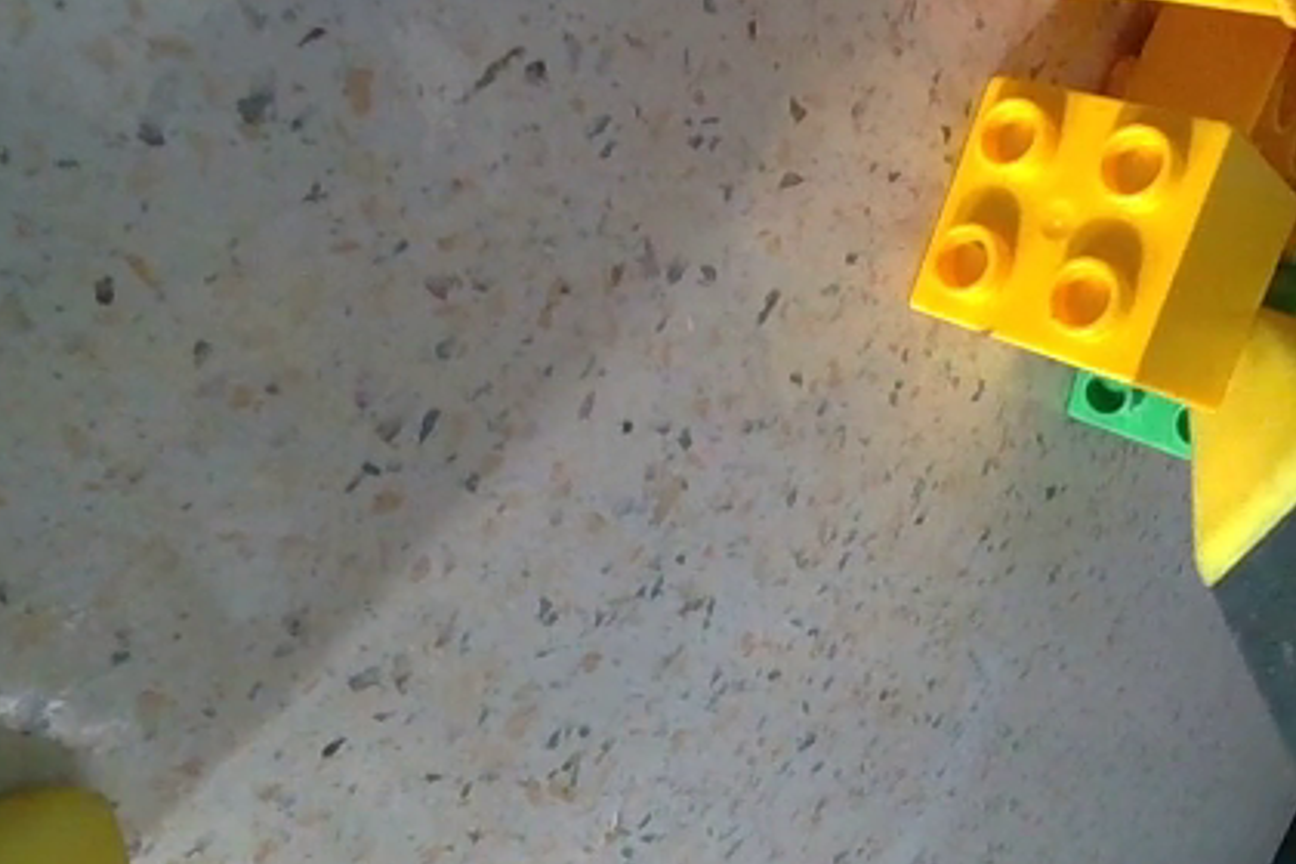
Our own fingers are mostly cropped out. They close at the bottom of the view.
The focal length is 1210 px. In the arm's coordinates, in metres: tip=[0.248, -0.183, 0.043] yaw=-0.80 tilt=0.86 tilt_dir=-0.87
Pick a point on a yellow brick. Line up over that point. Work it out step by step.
Yellow brick: pixel (1100, 248)
Spot straight below the gripper: (424, 647)
Gap right in the picture ≈ 0.082 m
Gap up in the picture ≈ 0.022 m
Picture right, in the arm's axes = (cos(yaw), sin(yaw)) = (cos(-0.80), sin(-0.80)) = (0.697, -0.717)
Picture up, in the arm's axes = (-sin(yaw), cos(yaw)) = (0.717, 0.697)
Move = gap right · picture right + gap up · picture up = 0.082 · (0.697, -0.717) + 0.022 · (0.717, 0.697) = (0.073, -0.043) m
Target = tip + move = (0.248, -0.183) + (0.073, -0.043) = (0.321, -0.226) m
Distance to move = √(0.073² + (-0.043)²) = 0.085 m
Lined up before moving (within 0.02 m)? 0.085 ≥ 0.02, so no
